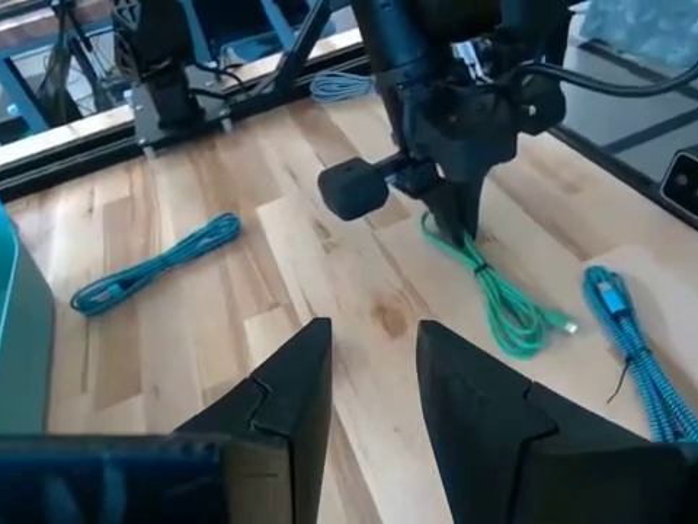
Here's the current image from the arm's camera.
[request] What's the front-to-back distance from the point at x=425, y=210 to the point at x=28, y=31, relative to the camera, in cm? Answer in JSON.
[reply] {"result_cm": 91.0}
[request] From the camera, how far is the point at x=279, y=395, in cm? Answer in JSON.
[reply] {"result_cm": 6.8}
[request] Has the point at x=313, y=331 got more than 20 centimetres of space between it and the camera? Answer in JSON.
[reply] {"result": false}
[request] Is the point at x=509, y=322 or is the point at x=646, y=371 the farther one from the camera? Answer in JSON.
[reply] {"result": "point at x=509, y=322"}
[request] How far into the scene is the point at x=467, y=251, counting from the camera, in cm? Answer in JSON.
[reply] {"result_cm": 39.8}
